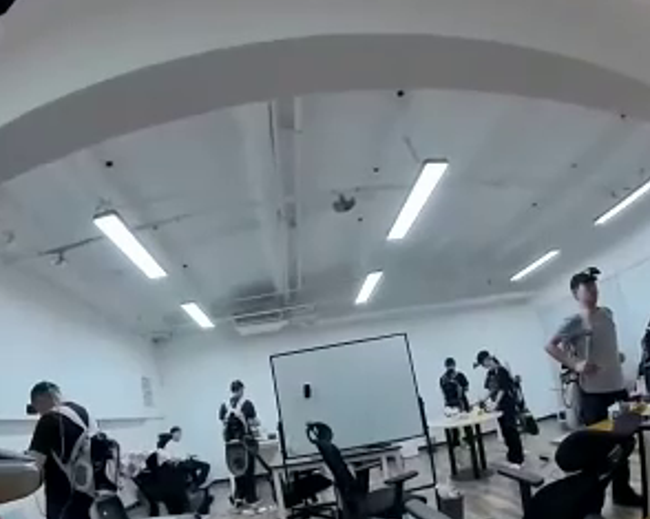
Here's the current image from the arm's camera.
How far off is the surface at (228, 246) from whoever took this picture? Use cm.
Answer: about 461.2 centimetres
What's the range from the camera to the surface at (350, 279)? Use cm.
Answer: about 643.1 centimetres
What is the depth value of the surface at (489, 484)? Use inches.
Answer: about 126.0 inches
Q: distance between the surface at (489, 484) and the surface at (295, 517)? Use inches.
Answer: about 93.5 inches
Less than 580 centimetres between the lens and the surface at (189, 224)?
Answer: yes
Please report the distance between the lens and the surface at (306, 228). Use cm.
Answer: about 496.4 centimetres
